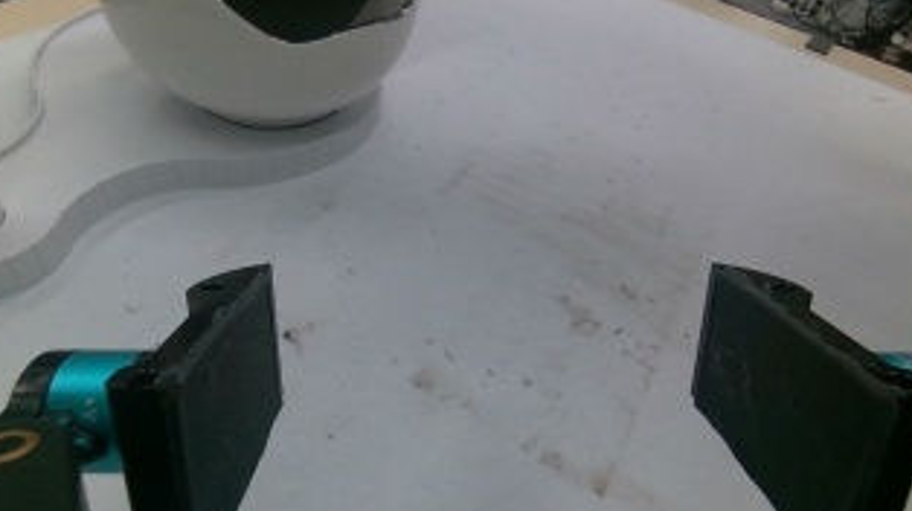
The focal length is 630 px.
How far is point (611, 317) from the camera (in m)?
0.264
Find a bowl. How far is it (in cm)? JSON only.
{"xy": [268, 30], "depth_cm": 23.6}
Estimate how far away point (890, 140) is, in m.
0.430
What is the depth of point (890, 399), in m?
0.069
